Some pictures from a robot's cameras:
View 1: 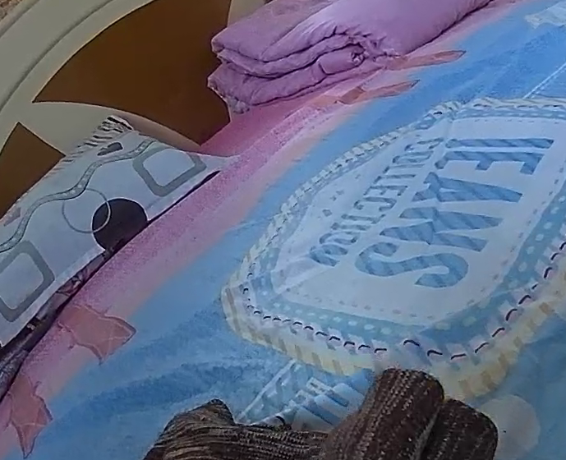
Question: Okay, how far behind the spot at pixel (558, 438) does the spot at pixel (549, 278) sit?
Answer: 7 centimeters

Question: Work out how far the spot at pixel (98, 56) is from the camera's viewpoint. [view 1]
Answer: 102 centimeters

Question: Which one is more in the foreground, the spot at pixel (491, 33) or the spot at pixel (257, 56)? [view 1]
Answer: The spot at pixel (491, 33)

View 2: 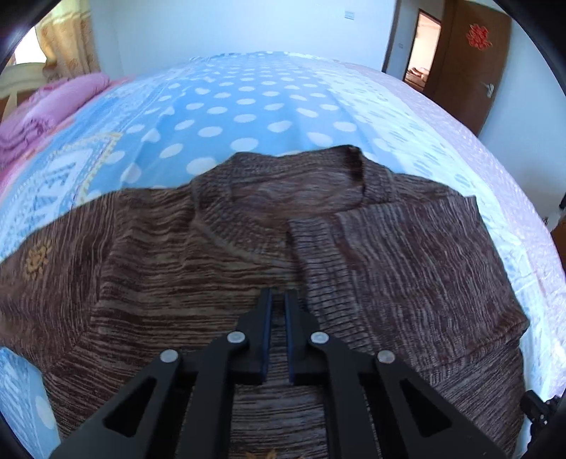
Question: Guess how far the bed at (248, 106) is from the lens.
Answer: 29 centimeters

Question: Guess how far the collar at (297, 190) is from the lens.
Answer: 17 centimeters

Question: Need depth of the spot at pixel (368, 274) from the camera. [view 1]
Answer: 33 centimeters

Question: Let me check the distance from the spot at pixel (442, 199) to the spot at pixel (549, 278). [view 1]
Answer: 13 centimeters

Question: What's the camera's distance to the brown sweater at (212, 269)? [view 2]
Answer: 13 centimeters

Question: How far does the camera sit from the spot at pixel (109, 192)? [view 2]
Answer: 17 centimeters

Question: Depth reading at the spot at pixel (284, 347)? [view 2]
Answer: 11 centimeters

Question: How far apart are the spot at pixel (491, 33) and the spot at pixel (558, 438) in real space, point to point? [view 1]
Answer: 72 centimeters

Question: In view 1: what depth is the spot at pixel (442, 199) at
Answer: 36 centimeters

